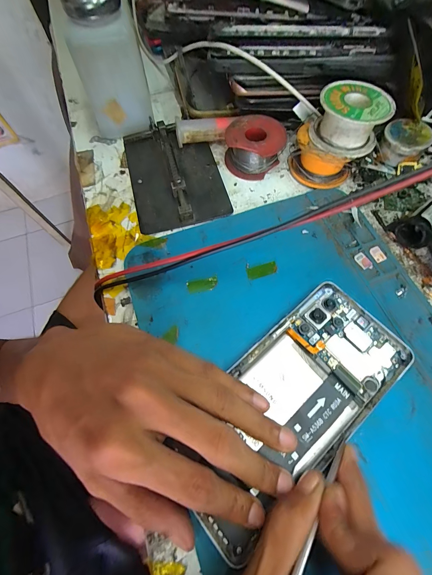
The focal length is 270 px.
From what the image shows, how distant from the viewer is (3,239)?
1.410 m

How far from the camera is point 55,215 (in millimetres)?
1536

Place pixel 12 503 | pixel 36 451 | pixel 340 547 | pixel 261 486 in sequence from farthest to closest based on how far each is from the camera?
pixel 36 451 → pixel 12 503 → pixel 261 486 → pixel 340 547

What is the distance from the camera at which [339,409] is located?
0.510ft

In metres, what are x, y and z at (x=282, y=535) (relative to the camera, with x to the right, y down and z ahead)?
(0.029, 0.107, 0.115)

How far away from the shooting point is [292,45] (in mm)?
225

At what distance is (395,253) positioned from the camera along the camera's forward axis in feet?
0.685

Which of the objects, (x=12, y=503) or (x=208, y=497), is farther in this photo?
(x=12, y=503)

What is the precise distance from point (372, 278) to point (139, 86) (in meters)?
0.254

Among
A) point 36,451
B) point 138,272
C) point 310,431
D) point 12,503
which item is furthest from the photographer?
point 36,451

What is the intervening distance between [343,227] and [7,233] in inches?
66.90

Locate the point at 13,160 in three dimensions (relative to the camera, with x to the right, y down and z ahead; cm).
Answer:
(-99.8, -62.4, 131.2)

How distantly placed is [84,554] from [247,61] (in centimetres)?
53.8

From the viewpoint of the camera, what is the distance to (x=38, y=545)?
0.998 feet

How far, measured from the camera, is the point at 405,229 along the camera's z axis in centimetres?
20.6

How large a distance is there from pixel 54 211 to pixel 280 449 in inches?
69.25

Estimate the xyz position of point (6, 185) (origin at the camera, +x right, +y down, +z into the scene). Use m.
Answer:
(-0.754, -0.367, 0.962)

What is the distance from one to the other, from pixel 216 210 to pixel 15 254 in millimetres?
1651

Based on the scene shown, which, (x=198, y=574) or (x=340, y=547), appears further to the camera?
(x=198, y=574)

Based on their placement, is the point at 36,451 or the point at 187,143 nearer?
the point at 187,143

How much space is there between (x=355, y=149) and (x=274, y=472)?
231mm

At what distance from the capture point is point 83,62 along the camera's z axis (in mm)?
212

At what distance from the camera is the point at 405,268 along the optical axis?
204mm
